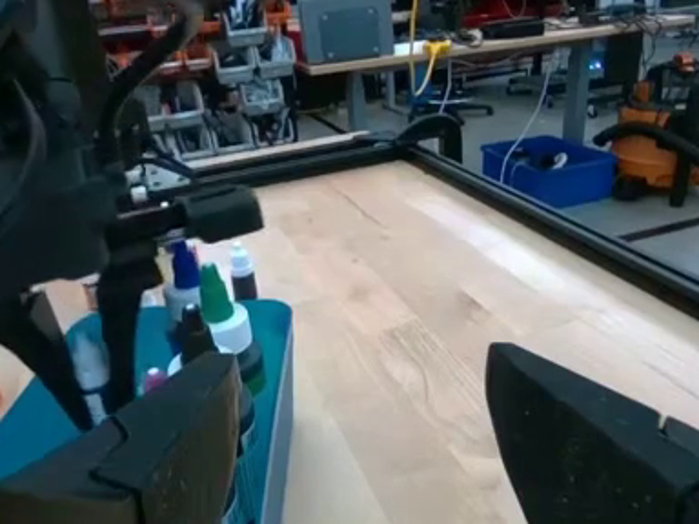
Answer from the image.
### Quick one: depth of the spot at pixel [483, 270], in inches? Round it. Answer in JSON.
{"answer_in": 19}

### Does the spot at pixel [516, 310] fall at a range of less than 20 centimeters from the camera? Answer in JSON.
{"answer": false}

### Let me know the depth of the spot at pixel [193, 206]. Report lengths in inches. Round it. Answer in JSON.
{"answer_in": 10}

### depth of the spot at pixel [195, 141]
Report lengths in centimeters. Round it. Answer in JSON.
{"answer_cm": 222}

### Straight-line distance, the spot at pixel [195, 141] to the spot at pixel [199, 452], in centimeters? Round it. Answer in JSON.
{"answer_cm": 227}

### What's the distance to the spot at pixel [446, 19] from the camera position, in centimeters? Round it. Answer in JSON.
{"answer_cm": 276}

